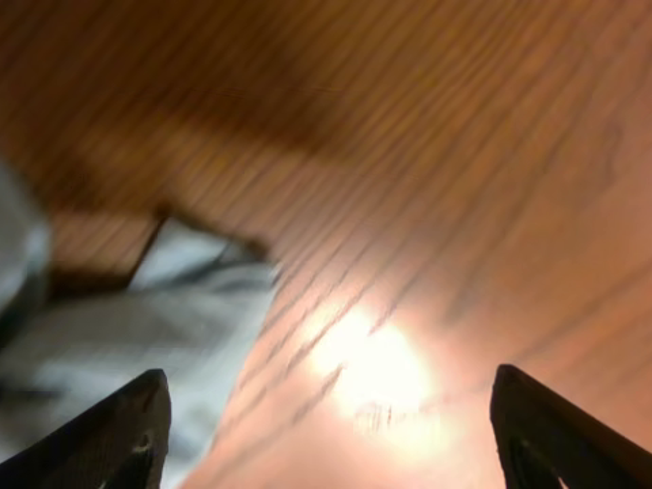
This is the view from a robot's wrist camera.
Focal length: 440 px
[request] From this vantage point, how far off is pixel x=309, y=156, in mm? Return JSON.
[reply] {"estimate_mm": 136}
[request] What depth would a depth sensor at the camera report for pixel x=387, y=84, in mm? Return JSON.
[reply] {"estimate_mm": 135}
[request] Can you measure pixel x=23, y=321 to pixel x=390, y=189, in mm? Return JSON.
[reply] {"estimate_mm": 118}
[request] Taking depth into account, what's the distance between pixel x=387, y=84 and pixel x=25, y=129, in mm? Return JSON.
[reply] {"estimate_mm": 102}
